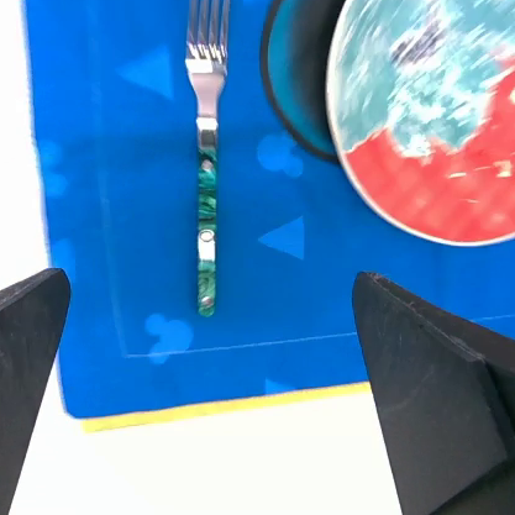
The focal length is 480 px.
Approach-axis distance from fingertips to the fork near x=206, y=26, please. About 205 mm
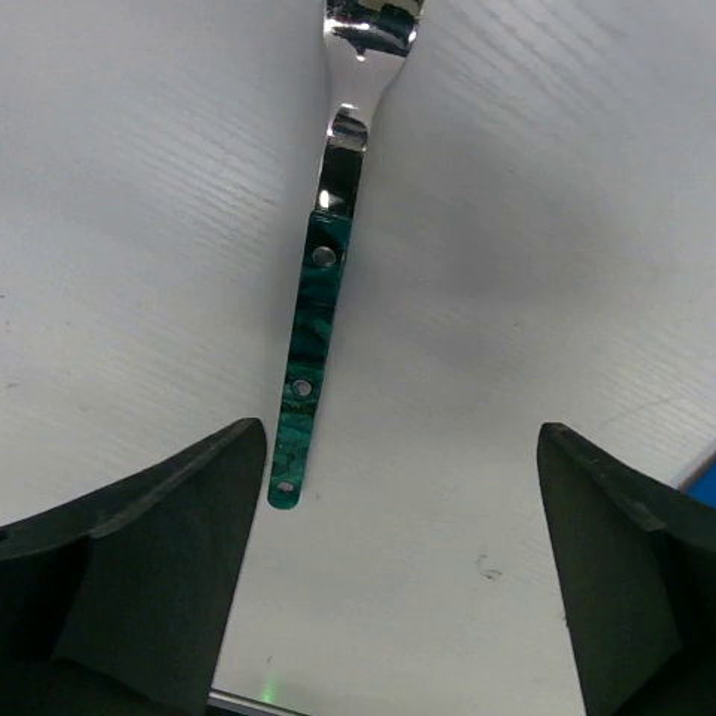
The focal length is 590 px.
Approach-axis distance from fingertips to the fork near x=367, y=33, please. About 76 mm
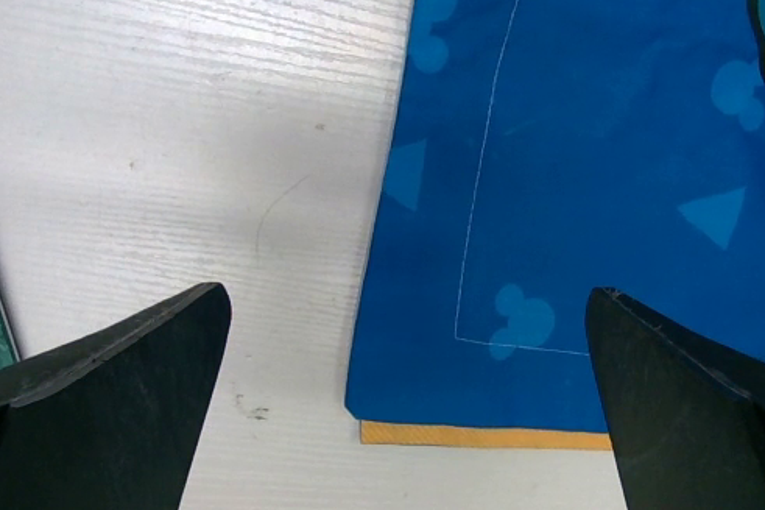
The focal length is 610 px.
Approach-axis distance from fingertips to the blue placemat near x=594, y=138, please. About 122 mm
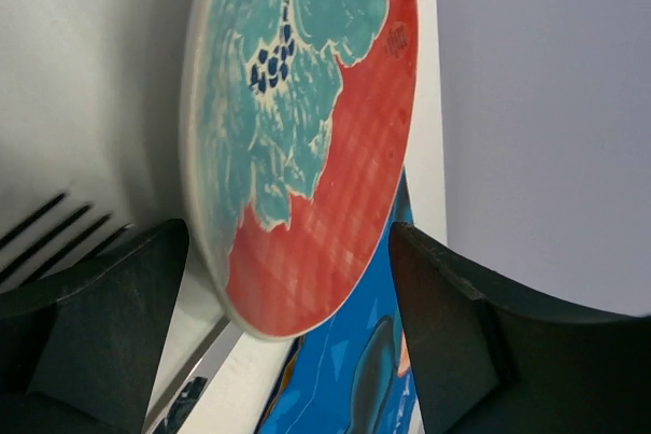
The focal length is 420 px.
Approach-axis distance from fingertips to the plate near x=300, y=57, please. About 79 mm
